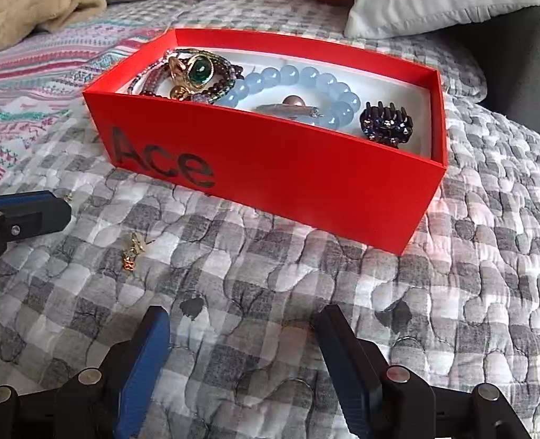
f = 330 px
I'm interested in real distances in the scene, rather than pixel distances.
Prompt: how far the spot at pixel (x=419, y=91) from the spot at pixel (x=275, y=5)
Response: 44.1 cm.

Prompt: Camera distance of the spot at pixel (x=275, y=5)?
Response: 47.7 cm.

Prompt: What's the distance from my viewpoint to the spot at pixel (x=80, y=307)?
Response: 12.5 cm.

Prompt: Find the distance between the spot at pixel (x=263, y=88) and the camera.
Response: 17.3 cm.

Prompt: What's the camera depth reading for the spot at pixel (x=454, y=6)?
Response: 26.4 cm.

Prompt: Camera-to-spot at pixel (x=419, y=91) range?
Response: 16.2 cm.

